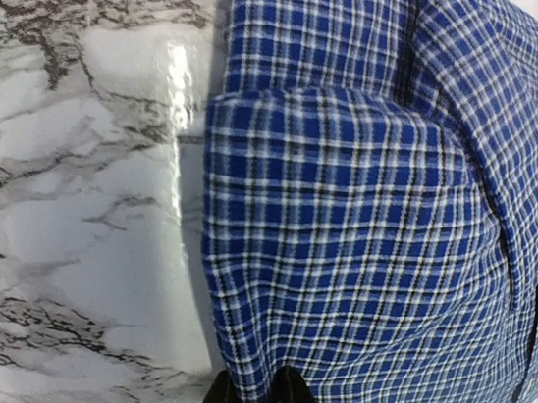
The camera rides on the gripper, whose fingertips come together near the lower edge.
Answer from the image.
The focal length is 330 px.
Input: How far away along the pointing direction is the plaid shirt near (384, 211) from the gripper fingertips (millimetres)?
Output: 10 mm
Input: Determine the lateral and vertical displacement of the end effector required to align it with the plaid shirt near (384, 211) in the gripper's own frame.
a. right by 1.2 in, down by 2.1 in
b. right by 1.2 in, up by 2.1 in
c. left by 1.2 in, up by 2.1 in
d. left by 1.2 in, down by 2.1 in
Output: b.
